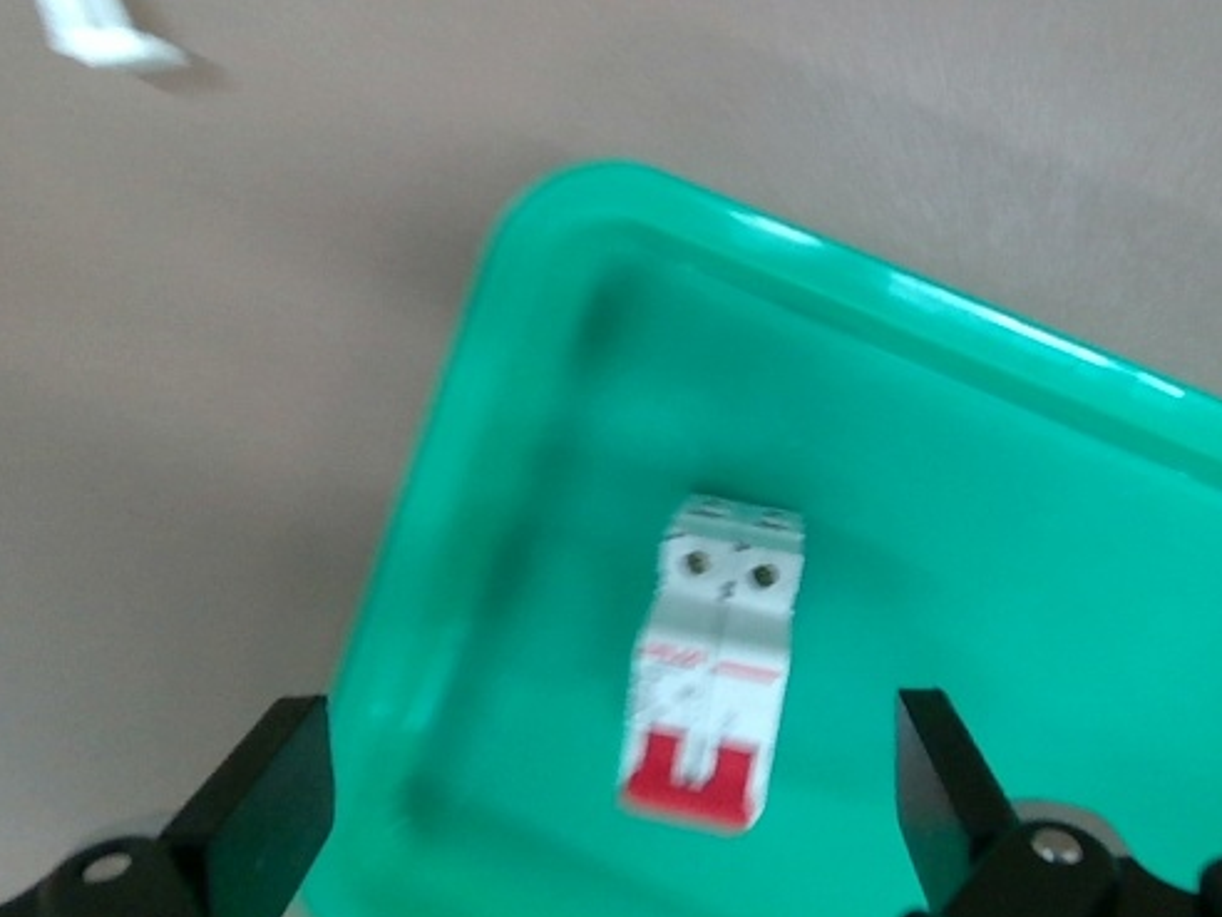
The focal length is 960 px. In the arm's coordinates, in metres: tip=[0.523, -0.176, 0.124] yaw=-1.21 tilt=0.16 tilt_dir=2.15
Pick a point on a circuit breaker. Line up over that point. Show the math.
Circuit breaker: at (711, 657)
Where the gripper would land: (681, 544)
Gap right in the picture ≈ 0.010 m
Gap up in the picture ≈ -0.020 m
Picture right, in the arm's axes = (cos(yaw), sin(yaw)) = (cos(-1.21), sin(-1.21)) = (0.353, -0.936)
Picture up, in the arm's axes = (-sin(yaw), cos(yaw)) = (0.936, 0.353)
Move = gap right · picture right + gap up · picture up = 0.010 · (0.353, -0.936) + (-0.020) · (0.936, 0.353) = (-0.015, -0.016) m
Target = tip + move = (0.523, -0.176) + (-0.015, -0.016) = (0.508, -0.192) m
Length of the move = √((-0.015)² + (-0.016)²) = 0.022 m
Lined up before moving (within 0.02 m)? 0.022 ≥ 0.02, so no
